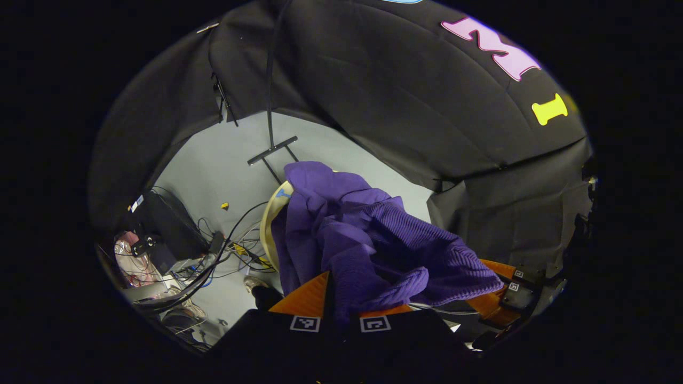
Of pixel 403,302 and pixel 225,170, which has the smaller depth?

pixel 403,302

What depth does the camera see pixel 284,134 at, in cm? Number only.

72.2

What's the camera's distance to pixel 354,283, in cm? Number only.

9.5

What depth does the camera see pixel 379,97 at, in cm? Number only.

54.4

